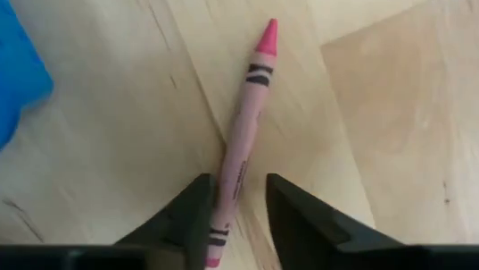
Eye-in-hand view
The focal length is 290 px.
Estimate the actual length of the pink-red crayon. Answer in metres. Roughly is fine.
Roughly 0.09 metres.

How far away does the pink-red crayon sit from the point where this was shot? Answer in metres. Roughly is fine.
Roughly 0.10 metres.

